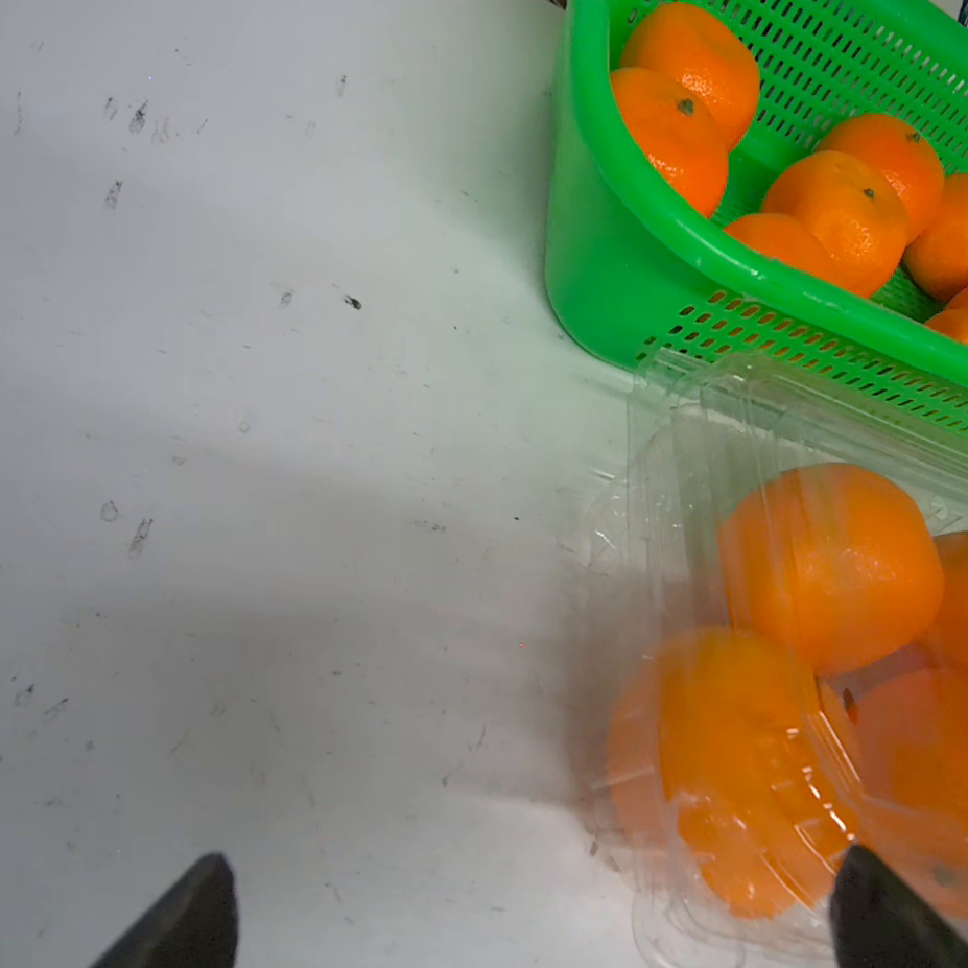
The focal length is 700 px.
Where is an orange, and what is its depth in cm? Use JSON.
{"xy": [683, 44], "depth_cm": 33.7}
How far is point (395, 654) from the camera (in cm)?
21.4
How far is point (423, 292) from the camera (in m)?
0.279
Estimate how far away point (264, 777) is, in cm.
18.6
